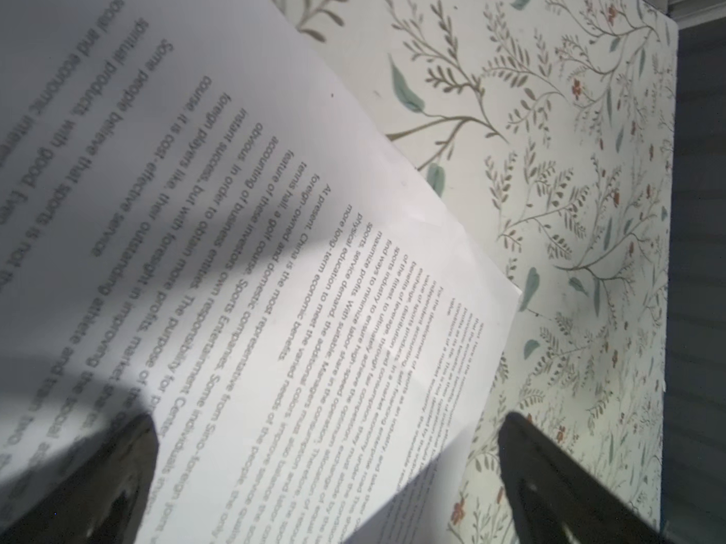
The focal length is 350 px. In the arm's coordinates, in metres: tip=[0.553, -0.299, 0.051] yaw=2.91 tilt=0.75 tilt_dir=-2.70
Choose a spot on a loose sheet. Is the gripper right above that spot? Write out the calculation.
Loose sheet: pixel (366, 300)
Spot straight below the gripper: (269, 391)
Offset right in the picture ~ 0.044 m
Offset up in the picture ~ 0.024 m
Picture right, in the arm's axes = (cos(yaw), sin(yaw)) = (cos(2.91), sin(2.91)) = (-0.973, 0.230)
Picture up, in the arm's axes = (-sin(yaw), cos(yaw)) = (-0.230, -0.973)
Move = offset right * picture right + offset up * picture up = 0.044 * (-0.973, 0.230) + 0.024 * (-0.230, -0.973) = (-0.048, -0.013) m
New position = tip + move = (0.553, -0.299) + (-0.048, -0.013) = (0.505, -0.312) m
Length of the move = sqrt((-0.048)**2 + (-0.013)**2) = 0.050 m
Lined up (within 0.02 m)? 0.050 >= 0.02, so no
